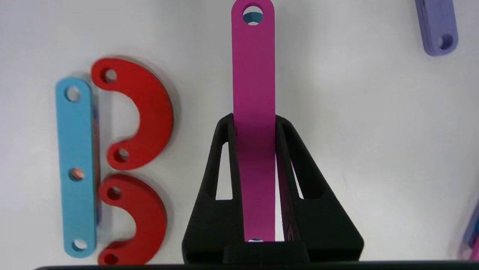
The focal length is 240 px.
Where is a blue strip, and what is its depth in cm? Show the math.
Position in the image: (76, 166)
Edges: (59, 168), (95, 166)
Apparent size = sqrt((95 - 59)^2 + (168 - 166)^2) = 36 px
Actual size: about 2.2 cm
Distance from the camera = focal length * actual size / apparent size = 240 * 2.2 / 36 = 14.7 cm
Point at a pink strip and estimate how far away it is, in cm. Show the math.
Position in the image: (253, 75)
Edges: (234, 120), (275, 120)
Apparent size = 275 - 234 = 41 px
Actual size: about 2.0 cm
Distance from the camera = focal length * actual size / apparent size = 240 * 2.0 / 41 = 11.7 cm
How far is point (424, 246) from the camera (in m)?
0.191
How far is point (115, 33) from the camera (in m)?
0.150
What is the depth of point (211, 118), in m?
0.162
